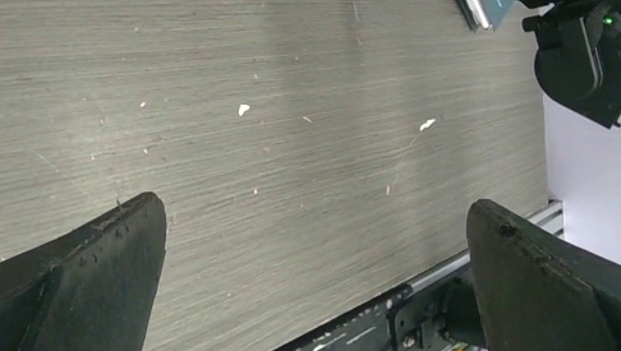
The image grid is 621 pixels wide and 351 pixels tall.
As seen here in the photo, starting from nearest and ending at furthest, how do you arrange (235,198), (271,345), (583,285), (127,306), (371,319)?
(583,285) < (127,306) < (235,198) < (271,345) < (371,319)

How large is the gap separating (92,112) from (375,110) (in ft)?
0.863

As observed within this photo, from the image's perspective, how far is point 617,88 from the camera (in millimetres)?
336

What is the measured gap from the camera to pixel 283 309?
0.449 metres

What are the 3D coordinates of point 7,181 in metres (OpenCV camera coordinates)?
(-0.166, 0.003, 0.305)

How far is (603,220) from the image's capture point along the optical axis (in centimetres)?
77.3

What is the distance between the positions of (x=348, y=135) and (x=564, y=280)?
403 mm

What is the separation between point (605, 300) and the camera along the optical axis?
78 mm

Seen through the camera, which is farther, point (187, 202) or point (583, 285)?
point (187, 202)

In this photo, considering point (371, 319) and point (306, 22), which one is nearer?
point (306, 22)

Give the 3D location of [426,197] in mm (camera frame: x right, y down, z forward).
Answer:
(121, 22, 575)

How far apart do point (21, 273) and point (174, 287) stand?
11.73 inches

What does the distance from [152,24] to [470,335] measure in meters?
0.429

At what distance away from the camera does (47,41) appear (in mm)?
313

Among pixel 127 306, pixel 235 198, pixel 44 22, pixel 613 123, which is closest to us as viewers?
pixel 127 306

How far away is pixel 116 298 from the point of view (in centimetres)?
11.7

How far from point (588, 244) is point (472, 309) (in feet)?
1.104

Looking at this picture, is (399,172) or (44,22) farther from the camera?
(399,172)

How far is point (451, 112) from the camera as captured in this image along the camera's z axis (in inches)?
23.60

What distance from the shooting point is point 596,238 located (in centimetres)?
78.7

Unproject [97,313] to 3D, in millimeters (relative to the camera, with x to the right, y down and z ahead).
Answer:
(-40, 26, 107)

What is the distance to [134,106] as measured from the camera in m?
0.352

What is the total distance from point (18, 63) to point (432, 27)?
40.4 centimetres
